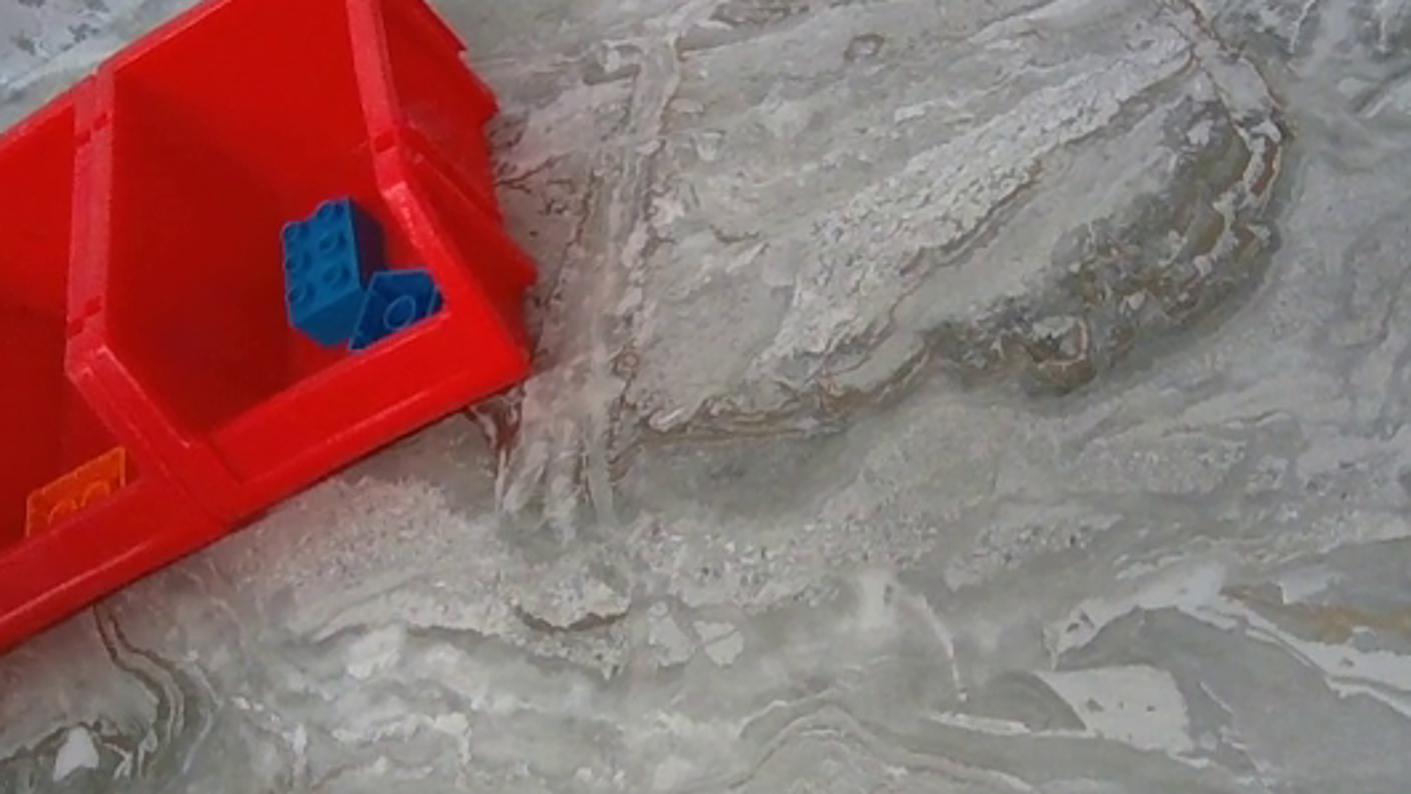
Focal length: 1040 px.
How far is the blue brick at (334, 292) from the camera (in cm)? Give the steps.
Physical size ≈ 5.4 cm
Endpoints: (334, 201), (334, 345)
Size in pixels = 345 - 201 = 144 px
Depth = focal length × physical size / size in pixels = 1040 × 5.4 / 144 = 39.0 cm
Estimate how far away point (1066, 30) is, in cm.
32.8
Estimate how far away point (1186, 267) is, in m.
0.28
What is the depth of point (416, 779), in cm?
31.5
